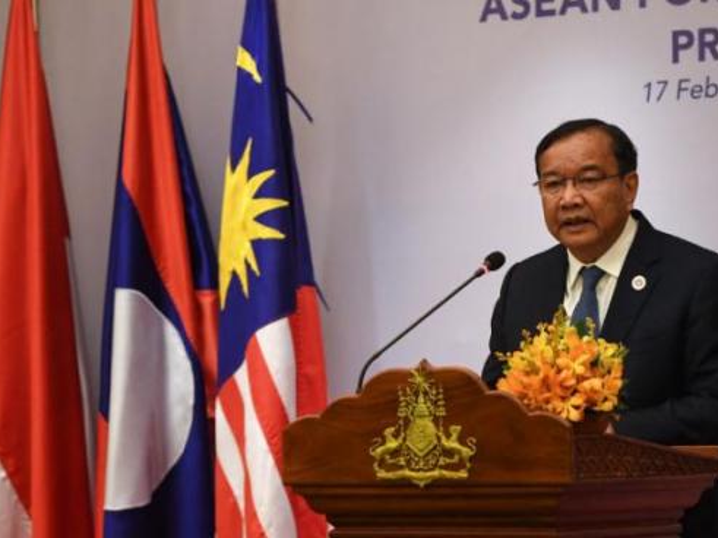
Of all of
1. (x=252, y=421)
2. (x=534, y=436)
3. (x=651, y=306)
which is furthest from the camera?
(x=252, y=421)

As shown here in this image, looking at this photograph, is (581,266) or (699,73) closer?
(581,266)

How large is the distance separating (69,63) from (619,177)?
4142mm

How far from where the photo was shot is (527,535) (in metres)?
4.12

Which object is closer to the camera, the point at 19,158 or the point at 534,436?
the point at 534,436

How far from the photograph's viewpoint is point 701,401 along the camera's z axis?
5386mm

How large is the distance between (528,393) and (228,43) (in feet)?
17.4

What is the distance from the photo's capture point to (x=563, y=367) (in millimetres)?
4340

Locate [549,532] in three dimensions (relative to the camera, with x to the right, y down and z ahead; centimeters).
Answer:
(29, 40, 409)

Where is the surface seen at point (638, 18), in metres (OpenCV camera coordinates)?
(0.89, -0.80, 8.51)

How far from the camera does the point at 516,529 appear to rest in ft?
13.6

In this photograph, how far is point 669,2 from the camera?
8460mm

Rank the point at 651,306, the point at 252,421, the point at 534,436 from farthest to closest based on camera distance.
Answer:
the point at 252,421, the point at 651,306, the point at 534,436

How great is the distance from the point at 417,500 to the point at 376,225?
4895mm

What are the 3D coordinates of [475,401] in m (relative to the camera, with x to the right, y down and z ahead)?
(0.18, 0.20, 4.12)

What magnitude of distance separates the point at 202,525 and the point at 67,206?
1.61 metres

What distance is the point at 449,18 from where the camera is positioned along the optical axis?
897cm

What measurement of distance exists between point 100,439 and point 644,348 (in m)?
3.55

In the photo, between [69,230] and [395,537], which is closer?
[395,537]

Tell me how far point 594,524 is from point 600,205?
6.07 ft

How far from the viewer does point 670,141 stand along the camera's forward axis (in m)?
8.42

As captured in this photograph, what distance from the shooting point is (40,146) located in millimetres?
9049

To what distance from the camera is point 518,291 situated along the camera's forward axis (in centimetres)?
640
